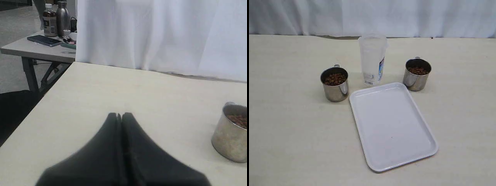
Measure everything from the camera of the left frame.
Q: whats closer to the camera the spot at pixel x=220, y=38 or the mug seen at x=231, y=133
A: mug seen at x=231, y=133
Q: whats closer to the camera the spot at pixel x=112, y=9 or the spot at pixel x=176, y=147
A: spot at pixel x=176, y=147
Q: whats closer to the camera the spot at pixel x=24, y=120 or the spot at pixel x=108, y=42
A: spot at pixel x=24, y=120
Q: Let me check the distance from the mug seen at x=231, y=133 to the spot at pixel x=180, y=18. [m] No need to be exact. Leave out the unit.
A: 0.38
Q: How far does the spot at pixel x=127, y=26 lie from the point of view of this shot, in m? No need to be exact. Leave out the unit.
A: 0.62
Q: Depth estimate for the spot at pixel x=180, y=18, please. [m] No need to be exact. Leave out the unit.
A: 0.59
